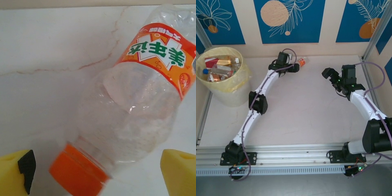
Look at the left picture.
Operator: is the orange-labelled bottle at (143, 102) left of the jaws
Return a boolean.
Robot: False
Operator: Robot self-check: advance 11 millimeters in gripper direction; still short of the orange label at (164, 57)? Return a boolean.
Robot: True
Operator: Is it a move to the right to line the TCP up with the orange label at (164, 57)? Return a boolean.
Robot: True
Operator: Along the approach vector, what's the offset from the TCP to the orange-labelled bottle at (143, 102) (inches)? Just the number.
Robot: 0.3
